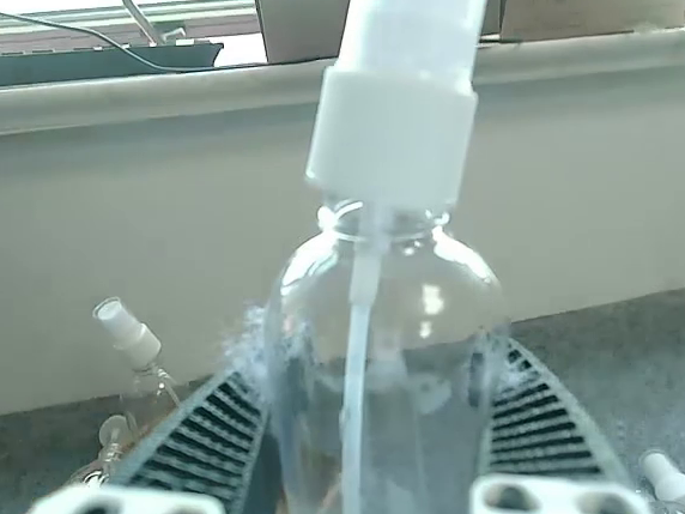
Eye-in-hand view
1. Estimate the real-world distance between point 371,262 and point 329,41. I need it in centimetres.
35.1 cm
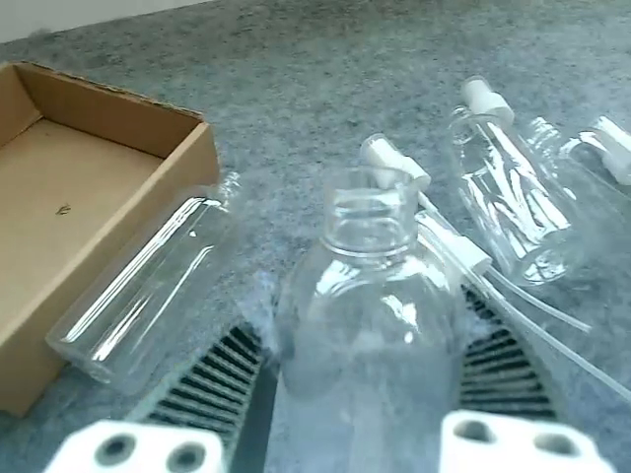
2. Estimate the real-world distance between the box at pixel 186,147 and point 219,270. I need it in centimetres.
6.3 cm
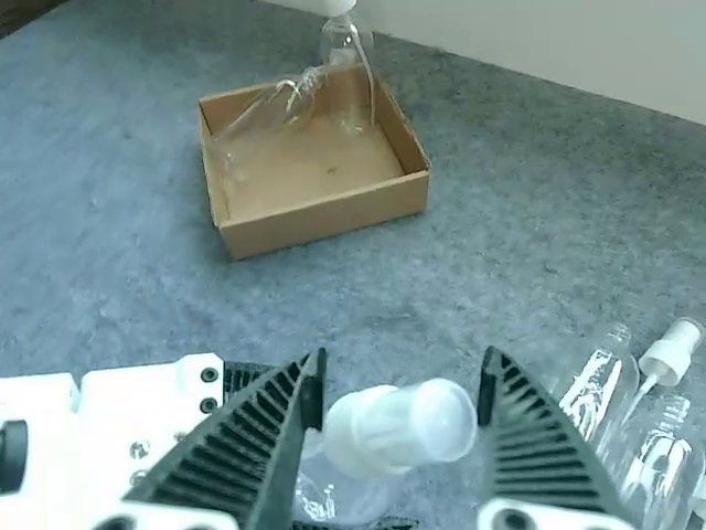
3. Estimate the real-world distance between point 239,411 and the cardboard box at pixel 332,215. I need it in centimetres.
26.3 cm
